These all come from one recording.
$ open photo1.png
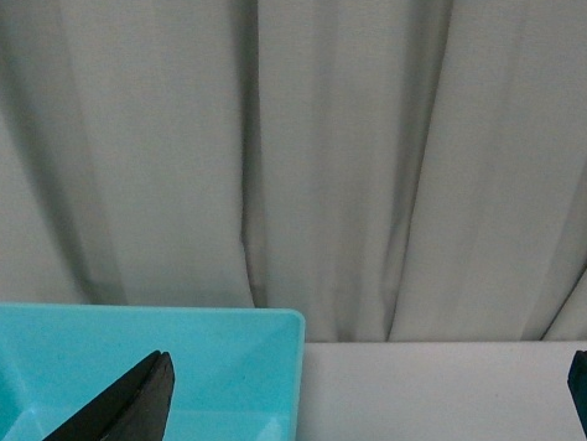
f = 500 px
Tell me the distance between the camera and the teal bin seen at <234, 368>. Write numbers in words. thirty-eight centimetres
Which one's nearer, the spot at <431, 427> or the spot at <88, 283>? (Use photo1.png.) the spot at <431, 427>
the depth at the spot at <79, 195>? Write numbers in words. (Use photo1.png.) forty centimetres
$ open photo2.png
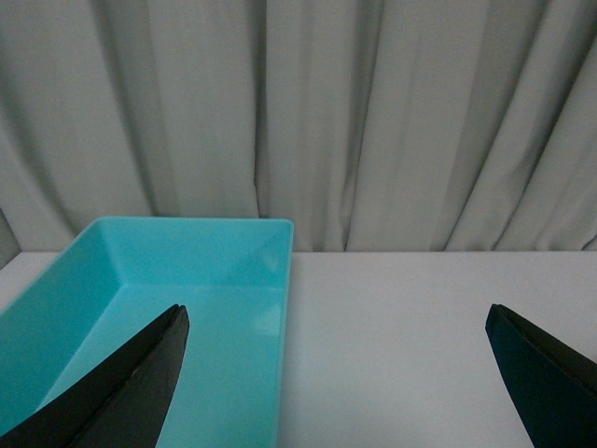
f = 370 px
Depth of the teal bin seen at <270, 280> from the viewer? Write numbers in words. forty-seven centimetres
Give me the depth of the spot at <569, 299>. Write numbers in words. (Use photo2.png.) forty-nine centimetres
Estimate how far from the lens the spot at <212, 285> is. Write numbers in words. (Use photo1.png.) forty-three centimetres
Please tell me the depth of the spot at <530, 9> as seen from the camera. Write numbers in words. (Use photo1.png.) thirty centimetres
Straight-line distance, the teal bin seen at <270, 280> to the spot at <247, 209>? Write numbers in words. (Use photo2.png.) ten centimetres
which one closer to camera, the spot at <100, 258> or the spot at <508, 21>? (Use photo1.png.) the spot at <508, 21>
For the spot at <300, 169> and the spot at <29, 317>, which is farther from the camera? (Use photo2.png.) the spot at <300, 169>
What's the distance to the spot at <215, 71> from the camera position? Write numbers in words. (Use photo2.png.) forty centimetres
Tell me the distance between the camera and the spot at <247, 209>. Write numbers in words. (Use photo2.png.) fifty centimetres
